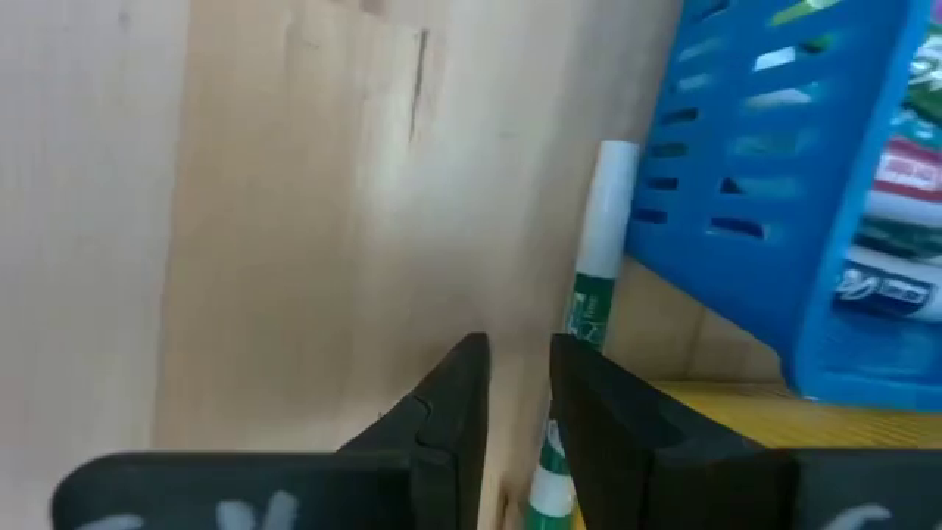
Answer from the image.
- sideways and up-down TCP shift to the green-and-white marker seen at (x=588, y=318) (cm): right 1.6 / up 0.7
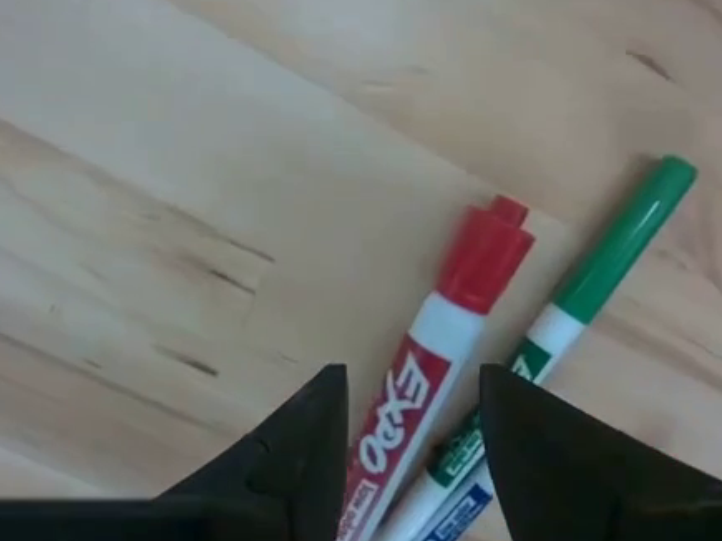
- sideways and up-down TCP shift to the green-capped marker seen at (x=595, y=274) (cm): right 5.1 / up 1.0
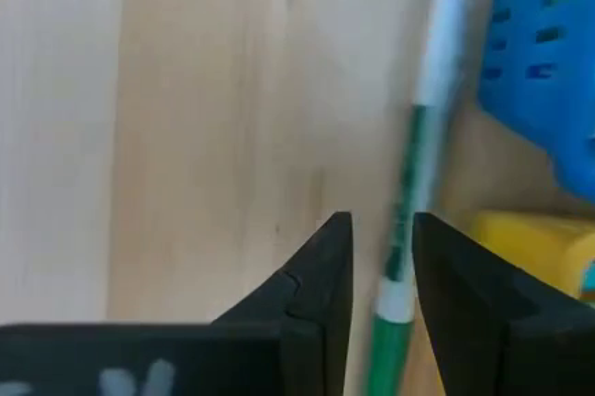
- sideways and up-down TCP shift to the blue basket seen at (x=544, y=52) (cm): right 3.1 / up 4.3
